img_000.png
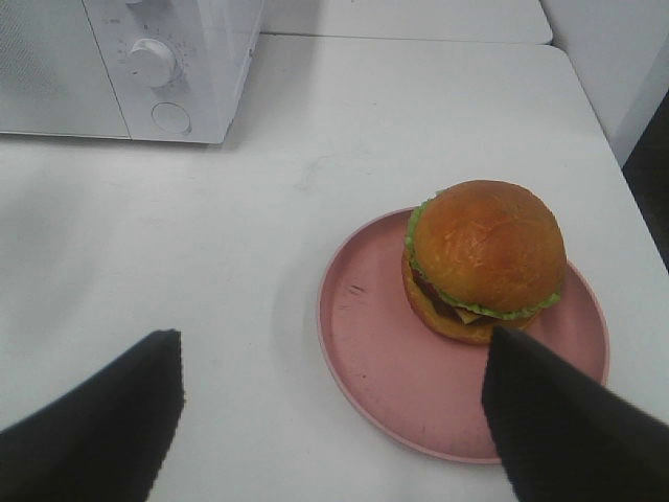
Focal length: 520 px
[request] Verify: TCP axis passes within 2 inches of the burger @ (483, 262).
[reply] No.
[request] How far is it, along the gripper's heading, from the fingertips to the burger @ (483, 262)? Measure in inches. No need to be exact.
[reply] 7
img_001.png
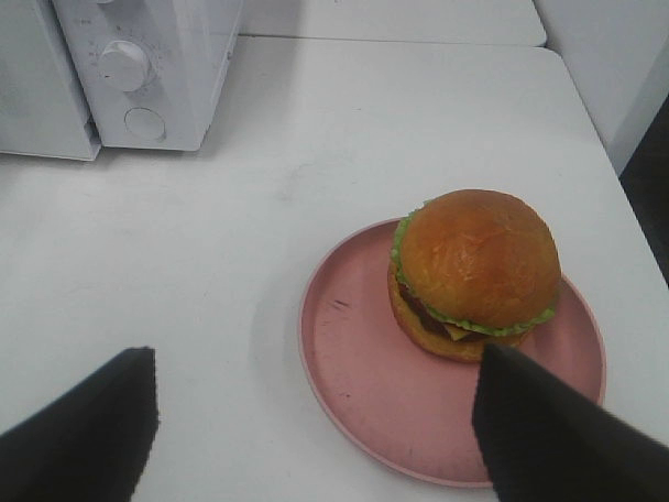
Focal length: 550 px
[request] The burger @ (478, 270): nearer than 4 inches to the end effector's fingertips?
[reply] No.
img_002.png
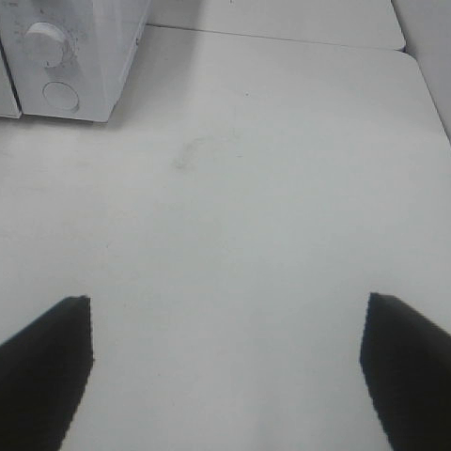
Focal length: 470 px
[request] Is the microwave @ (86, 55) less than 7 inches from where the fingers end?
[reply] No.
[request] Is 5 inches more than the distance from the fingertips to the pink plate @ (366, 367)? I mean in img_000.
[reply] No.
